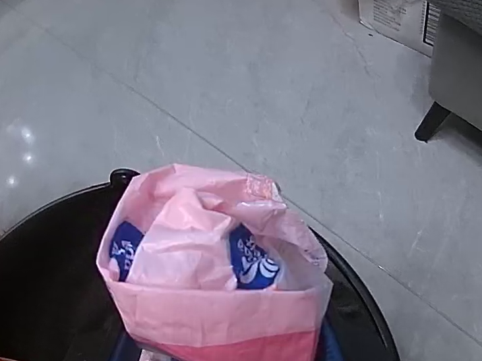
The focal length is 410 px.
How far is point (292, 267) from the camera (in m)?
0.097
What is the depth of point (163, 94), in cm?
84.3
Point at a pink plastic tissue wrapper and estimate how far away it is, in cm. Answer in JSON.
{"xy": [222, 235], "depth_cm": 9.4}
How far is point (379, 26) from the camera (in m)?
0.795
